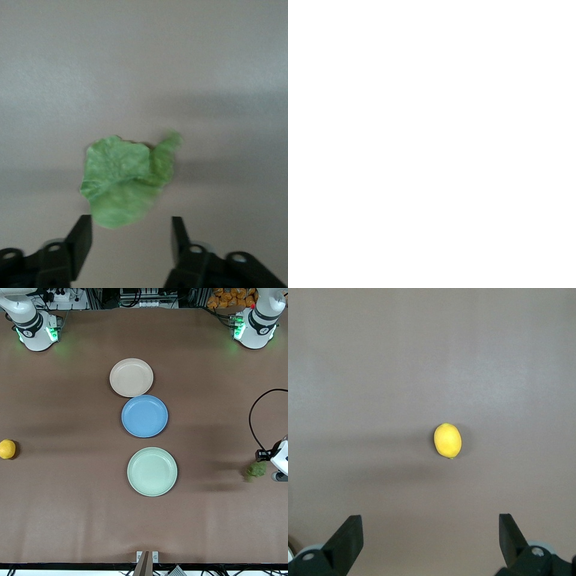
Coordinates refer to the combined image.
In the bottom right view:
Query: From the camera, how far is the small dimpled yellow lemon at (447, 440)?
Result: 547 millimetres
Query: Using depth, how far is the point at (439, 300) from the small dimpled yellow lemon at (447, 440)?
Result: 330 millimetres
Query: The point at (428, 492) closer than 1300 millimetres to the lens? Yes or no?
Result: Yes
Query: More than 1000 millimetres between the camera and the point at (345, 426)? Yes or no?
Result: No
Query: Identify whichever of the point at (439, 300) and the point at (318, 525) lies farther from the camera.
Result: The point at (318, 525)
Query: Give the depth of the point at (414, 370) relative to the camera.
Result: 579 millimetres
